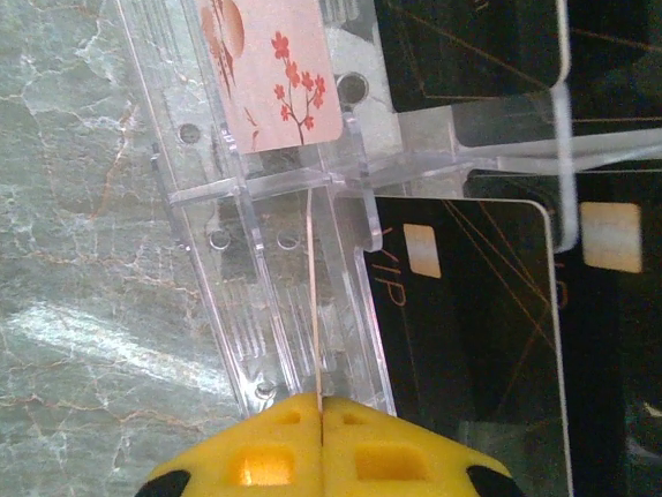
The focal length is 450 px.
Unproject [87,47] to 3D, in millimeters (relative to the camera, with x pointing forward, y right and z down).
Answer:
(138, -77, -63)

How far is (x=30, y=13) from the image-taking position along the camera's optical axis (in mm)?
135

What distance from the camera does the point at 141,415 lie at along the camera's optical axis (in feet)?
0.572

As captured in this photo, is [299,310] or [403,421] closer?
[403,421]

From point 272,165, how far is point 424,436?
3.98 inches

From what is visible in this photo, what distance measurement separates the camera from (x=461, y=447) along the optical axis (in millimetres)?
69

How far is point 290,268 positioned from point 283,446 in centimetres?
9.4

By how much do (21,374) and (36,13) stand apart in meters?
0.126

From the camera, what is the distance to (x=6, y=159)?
145 mm

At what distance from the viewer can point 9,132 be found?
0.143 metres

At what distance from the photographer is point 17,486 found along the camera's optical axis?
178 mm

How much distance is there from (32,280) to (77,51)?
0.262 feet

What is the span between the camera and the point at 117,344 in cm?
16.5

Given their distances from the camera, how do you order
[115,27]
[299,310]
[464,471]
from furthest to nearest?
[299,310]
[115,27]
[464,471]

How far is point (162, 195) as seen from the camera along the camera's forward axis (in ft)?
0.500

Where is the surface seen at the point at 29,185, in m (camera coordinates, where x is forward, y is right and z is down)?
(0.148, -0.101, -0.021)

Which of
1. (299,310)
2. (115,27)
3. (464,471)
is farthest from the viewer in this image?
(299,310)

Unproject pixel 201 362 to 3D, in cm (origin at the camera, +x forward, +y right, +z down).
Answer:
(17.0, -4.9, 4.3)

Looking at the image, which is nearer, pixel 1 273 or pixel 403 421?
pixel 403 421

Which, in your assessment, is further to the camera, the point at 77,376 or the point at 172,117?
the point at 77,376

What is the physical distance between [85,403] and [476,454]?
6.23 inches

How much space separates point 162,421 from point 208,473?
0.128 m

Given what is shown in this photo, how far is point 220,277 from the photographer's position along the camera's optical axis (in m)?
0.162
